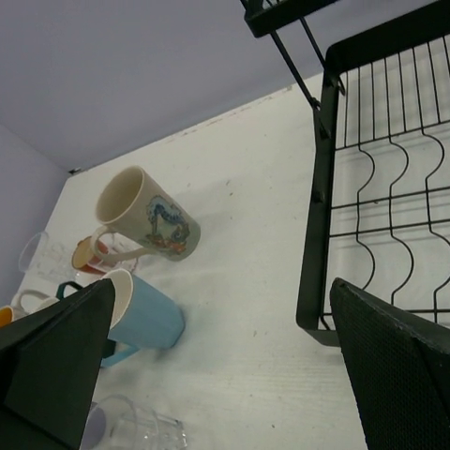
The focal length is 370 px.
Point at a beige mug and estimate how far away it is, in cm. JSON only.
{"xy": [135, 208], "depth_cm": 47.0}
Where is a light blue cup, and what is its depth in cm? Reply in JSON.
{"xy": [147, 321], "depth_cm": 43.8}
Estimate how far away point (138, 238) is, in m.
0.509
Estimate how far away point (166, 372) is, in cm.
47.8
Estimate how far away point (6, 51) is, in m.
0.710
